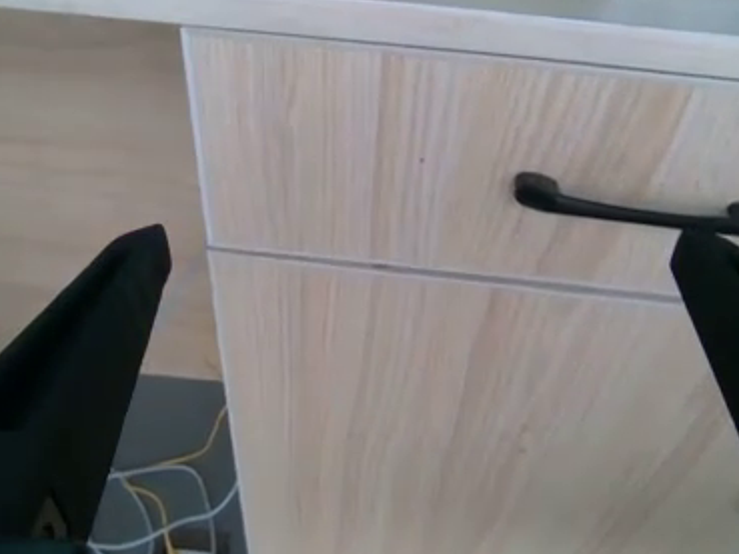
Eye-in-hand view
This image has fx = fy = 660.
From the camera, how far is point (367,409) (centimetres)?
About 45.1 centimetres.

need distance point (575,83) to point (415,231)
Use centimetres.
About 10.6 centimetres.

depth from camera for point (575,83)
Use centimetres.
About 27.6 centimetres.

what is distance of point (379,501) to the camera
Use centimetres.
About 53.7 centimetres.

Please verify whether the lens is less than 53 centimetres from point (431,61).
Yes.

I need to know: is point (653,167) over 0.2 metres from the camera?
Yes.

